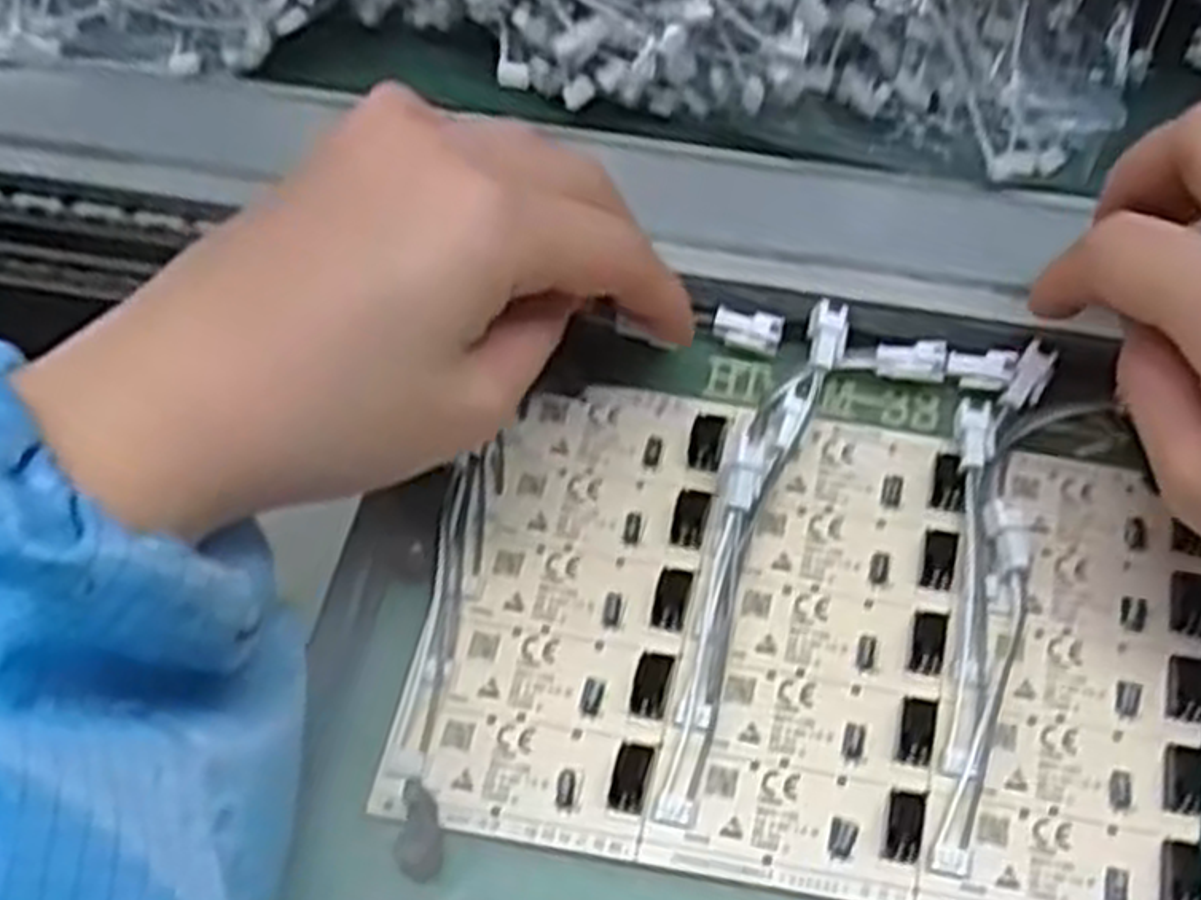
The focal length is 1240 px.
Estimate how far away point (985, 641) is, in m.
0.31
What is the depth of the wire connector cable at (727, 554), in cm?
31.3
